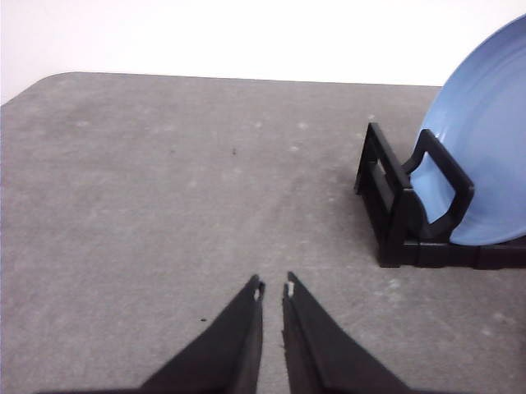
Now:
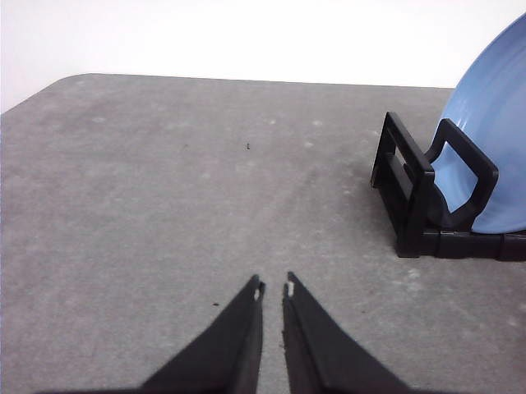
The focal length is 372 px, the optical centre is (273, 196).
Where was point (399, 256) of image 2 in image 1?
[381, 266]
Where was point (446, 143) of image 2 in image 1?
[426, 153]
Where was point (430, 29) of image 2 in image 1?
[414, 28]
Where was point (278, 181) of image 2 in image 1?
[264, 189]
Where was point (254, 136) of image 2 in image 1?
[240, 141]
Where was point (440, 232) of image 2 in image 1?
[420, 243]
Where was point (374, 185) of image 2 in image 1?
[358, 192]
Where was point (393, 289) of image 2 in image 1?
[374, 300]
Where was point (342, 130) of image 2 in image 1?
[327, 133]
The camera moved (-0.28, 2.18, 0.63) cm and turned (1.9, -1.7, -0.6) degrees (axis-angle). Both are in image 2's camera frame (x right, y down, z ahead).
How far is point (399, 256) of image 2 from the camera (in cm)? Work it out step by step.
Same point in image 1: (381, 266)
Lens distortion: small
Without the rotation = (381, 266) rotated by (-1.9, 1.7, 0.6) degrees = (393, 281)
Parallax in y = 281 - 256 = 25 px
Pixels from centre = 281 - 196 = 85 px
Depth = (focal length * move down - pixels from centre * move ahead) / parallax = (372 * 2.18 - 85 * 0.63) / 25 = (810.96 - 53.55) / 25 = 757.41 / 25 = 30.3 cm
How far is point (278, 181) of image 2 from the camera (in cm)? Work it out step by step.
Same point in image 1: (264, 189)
Lens distortion: small
Without the rotation = (264, 189) rotated by (-1.9, 1.7, 0.6) degrees = (275, 201)
Parallax in y = 201 - 181 = 20 px
Pixels from centre = 201 - 196 = 5 px
Depth = (focal length * move down - pixels from centre * move ahead) / parallax = (372 * 2.18 - 5 * 0.63) / 20 = (810.96 - 3.15) / 20 = 807.81 / 20 = 40.4 cm
